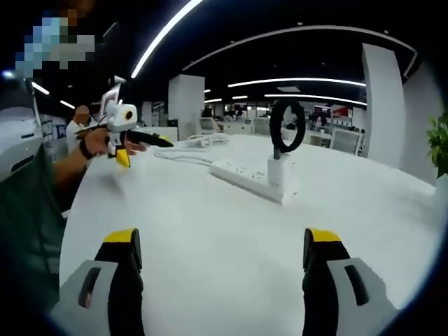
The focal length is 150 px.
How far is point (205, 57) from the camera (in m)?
3.002
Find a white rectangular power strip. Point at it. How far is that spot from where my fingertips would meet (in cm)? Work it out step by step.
Where the fingertips would meet: pixel (235, 228), depth ≈ 12.8 cm
White rectangular power strip: pixel (253, 180), depth ≈ 27.9 cm
Ahead = object depth − fingertip depth = 27.9 − 12.8 = 15.1 cm
Right of the fingertips ≈ 4.6 cm
Down from the fingertips ≈ -3.2 cm
Total distance = √(ahead² + right² + down²) = √(15.1² + 4.6² + (-3.2)²) = 16.1 cm
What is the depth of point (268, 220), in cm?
21.0
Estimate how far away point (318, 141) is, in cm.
197.7
